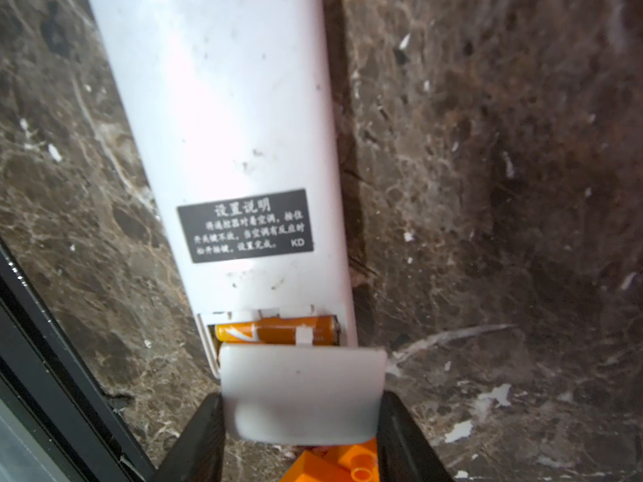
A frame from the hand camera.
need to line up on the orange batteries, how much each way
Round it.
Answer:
left: 1cm, up: 2cm
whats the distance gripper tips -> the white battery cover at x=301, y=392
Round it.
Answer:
1cm
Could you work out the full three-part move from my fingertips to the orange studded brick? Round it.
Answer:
right: 2cm, down: 6cm, forward: 1cm
